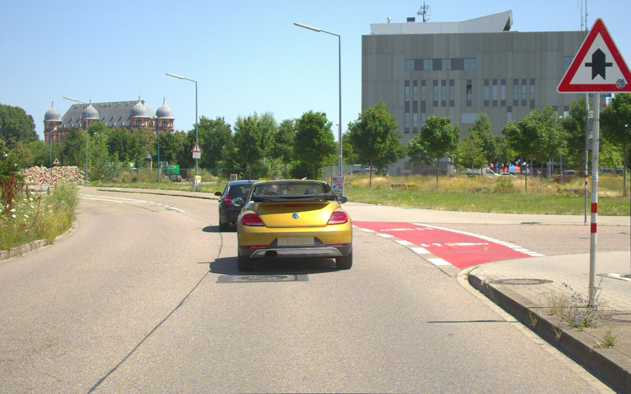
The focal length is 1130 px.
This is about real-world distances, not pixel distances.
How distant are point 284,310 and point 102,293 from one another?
3.16 m

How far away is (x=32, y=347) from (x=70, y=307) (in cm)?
316

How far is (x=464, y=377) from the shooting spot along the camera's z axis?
8.30 meters

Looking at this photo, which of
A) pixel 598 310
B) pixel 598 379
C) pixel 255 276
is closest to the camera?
pixel 598 379

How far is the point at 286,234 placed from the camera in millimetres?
16397

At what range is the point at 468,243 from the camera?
23114mm

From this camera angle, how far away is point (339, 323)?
11.2 m

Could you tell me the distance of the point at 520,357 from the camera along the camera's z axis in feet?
30.1

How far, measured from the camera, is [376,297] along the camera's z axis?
1341 cm

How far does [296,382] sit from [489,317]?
4092 millimetres

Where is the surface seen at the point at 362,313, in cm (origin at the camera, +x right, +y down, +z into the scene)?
(53, 128, 1201)

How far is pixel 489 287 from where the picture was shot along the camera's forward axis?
14273 mm

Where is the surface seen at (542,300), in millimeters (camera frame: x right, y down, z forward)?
(2422, 1132, 11923)

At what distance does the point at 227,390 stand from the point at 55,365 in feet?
5.60

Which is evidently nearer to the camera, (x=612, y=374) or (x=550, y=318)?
(x=612, y=374)

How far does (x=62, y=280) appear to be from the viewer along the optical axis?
53.5 ft

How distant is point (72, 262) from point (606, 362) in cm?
1308

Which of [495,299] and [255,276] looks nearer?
[495,299]

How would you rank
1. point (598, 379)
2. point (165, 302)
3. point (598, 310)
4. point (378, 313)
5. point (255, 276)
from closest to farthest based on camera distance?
point (598, 379) < point (598, 310) < point (378, 313) < point (165, 302) < point (255, 276)

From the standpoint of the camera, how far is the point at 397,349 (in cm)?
961

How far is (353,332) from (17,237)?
1297 centimetres

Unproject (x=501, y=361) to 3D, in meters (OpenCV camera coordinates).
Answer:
(1.50, 1.33, 9.00)
